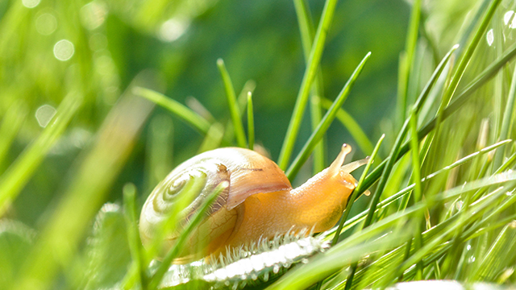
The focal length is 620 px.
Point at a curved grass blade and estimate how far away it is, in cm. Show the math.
Location: (324, 122)
Edge pixels: (289, 177), (371, 53)
Span in pixels = √((371 - 289)² + (177 - 53)²) = 149 px
True span ≈ 1.5 cm
Depth = focal length · true span / span in pixels = 620 · 1.5 / 149 = 6.2 cm
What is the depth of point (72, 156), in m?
0.09
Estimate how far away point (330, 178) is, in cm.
6.8
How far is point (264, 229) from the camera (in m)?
0.07
